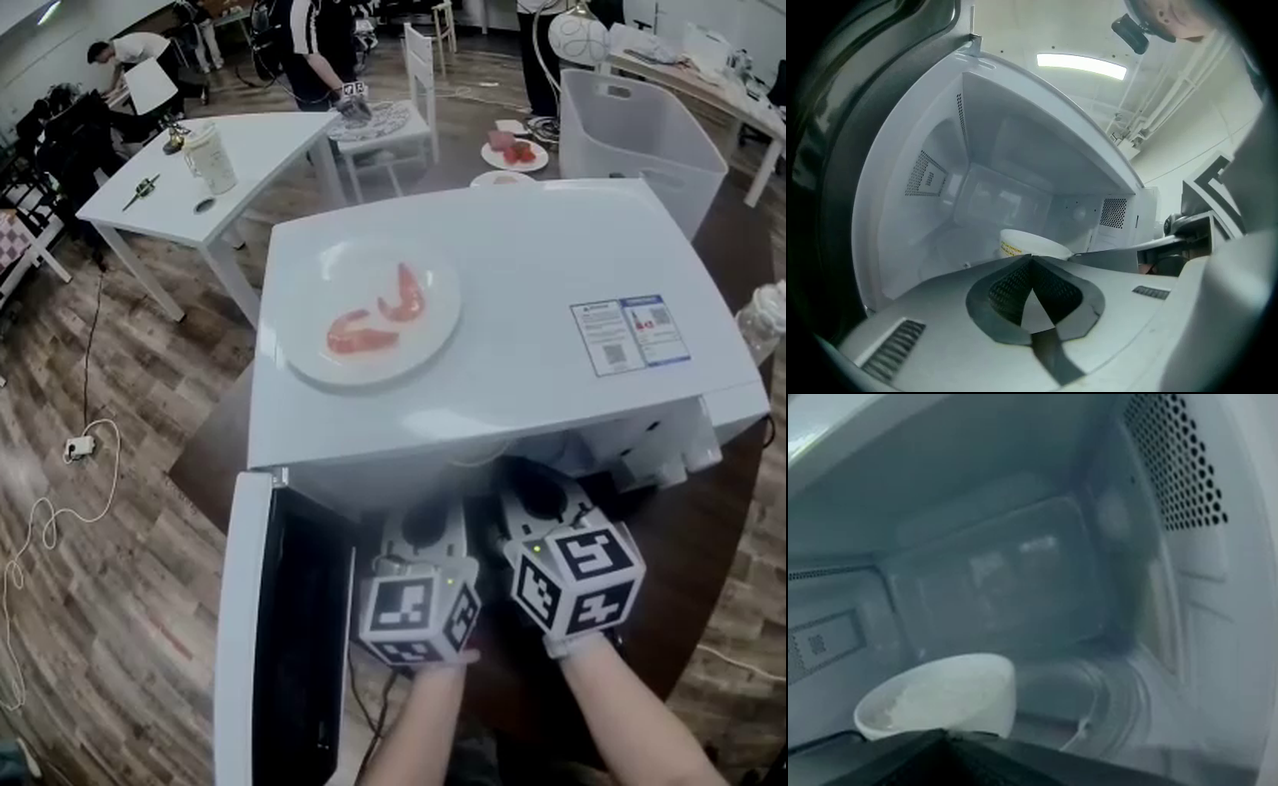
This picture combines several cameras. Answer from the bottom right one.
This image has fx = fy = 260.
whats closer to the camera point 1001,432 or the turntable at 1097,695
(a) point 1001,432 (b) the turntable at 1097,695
a

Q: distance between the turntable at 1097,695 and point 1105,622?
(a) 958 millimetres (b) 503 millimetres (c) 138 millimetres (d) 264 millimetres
c

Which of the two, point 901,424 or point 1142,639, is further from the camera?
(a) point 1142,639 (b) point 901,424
a

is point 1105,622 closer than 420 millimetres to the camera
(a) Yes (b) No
a

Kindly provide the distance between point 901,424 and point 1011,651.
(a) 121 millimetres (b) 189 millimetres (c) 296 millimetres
c

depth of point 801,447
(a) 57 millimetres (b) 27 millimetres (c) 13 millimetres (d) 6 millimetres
a

